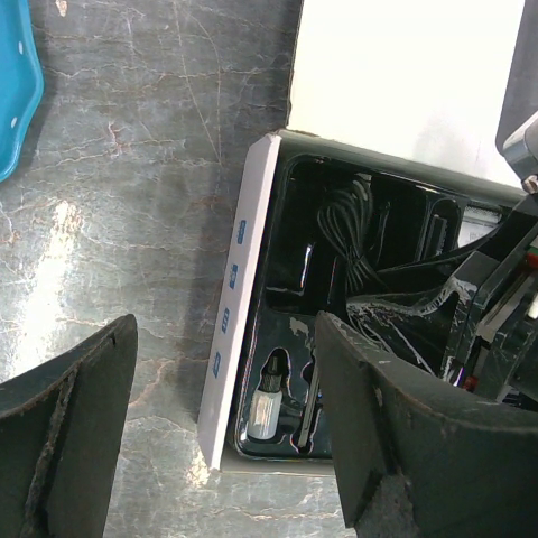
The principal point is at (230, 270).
Operator: camera frame (x right, y down, z forward): where is the small oil bottle relative to the fingertip point, in inches?
Robot: (1.0, 2.3, 5.0)
